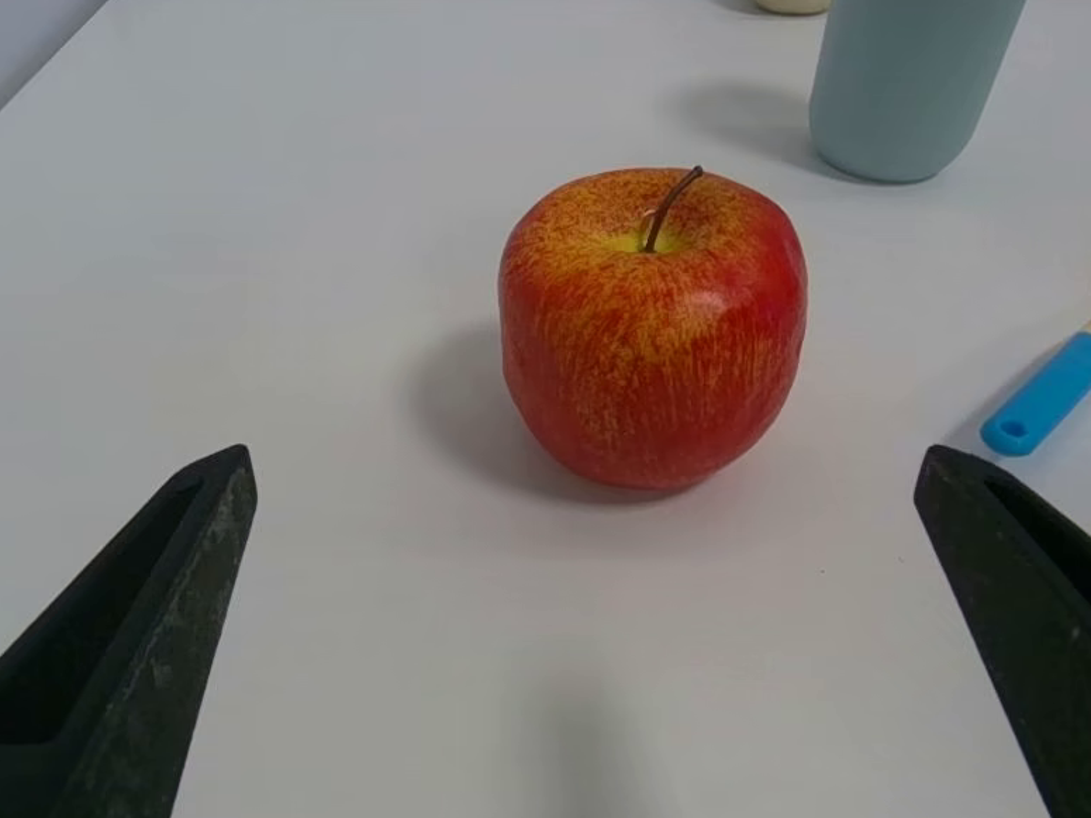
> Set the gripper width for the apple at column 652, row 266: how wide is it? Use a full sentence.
The real-world width of the apple at column 652, row 266 is close to 7.1cm.
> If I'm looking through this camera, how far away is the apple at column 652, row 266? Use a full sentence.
The scene depth at the apple at column 652, row 266 is 20.3cm.
